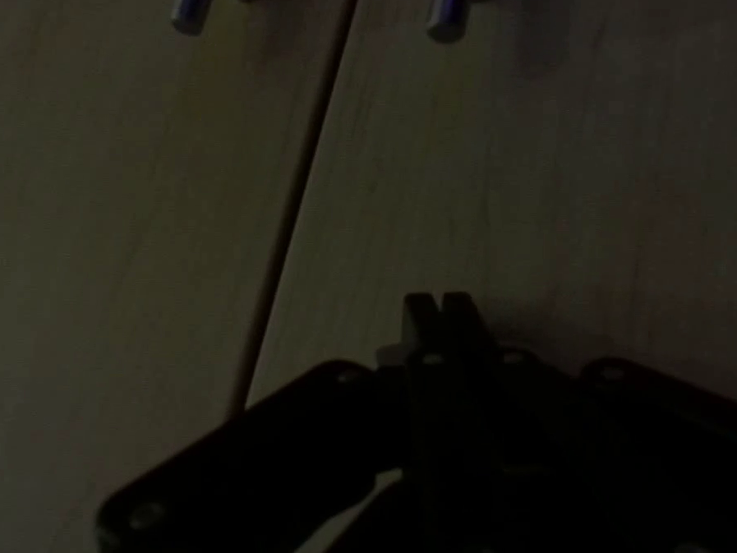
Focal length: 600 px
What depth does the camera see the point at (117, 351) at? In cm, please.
20.3 cm
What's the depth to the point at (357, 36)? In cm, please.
21.8 cm
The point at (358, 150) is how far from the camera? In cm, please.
20.3 cm
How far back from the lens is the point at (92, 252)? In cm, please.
21.8 cm
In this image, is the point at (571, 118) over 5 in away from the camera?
yes
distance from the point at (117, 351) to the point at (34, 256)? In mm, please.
58 mm
